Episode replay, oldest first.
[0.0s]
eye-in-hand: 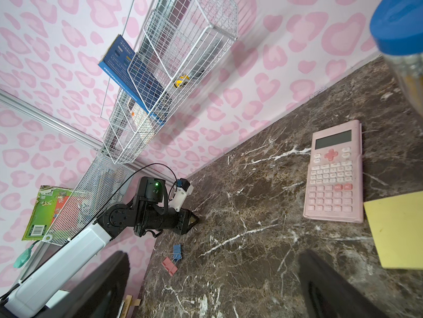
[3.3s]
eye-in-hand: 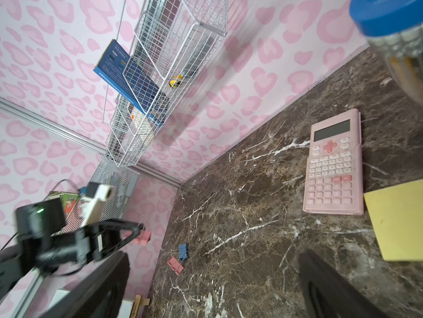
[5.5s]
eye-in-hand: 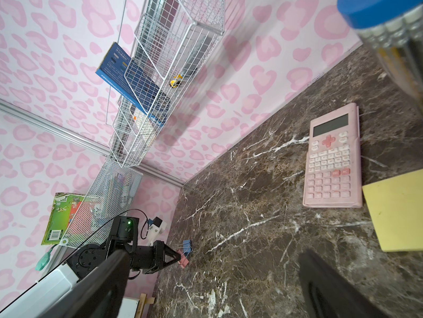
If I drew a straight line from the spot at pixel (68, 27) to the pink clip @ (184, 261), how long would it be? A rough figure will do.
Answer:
0.72 m.
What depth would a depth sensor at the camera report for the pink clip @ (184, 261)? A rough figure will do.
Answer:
0.59 m.
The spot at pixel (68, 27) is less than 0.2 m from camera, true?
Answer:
No.
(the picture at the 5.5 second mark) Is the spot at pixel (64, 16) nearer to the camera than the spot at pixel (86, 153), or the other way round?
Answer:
The spot at pixel (64, 16).
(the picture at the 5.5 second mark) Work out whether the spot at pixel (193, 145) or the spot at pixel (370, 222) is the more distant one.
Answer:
The spot at pixel (193, 145).
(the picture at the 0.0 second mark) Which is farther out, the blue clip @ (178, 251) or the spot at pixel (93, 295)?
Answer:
The blue clip @ (178, 251).
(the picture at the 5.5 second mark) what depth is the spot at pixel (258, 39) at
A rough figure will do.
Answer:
0.41 m.
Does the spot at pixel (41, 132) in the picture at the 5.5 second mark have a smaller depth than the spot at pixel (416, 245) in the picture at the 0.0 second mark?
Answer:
No.
